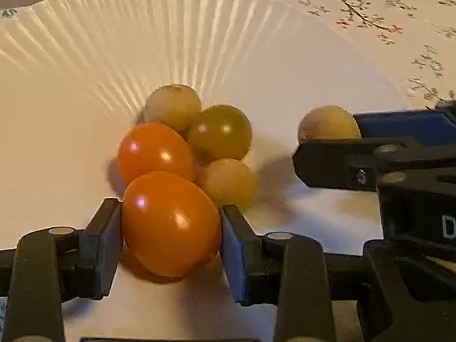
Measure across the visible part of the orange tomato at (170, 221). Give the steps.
Real size: about 3.5 cm
Endpoints: (170, 173), (172, 280)
Size in the image = sqrt((172 - 170)^2 + (280 - 173)^2) = 107 px
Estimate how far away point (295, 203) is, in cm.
19.3
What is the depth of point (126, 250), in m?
0.16
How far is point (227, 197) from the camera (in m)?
0.18
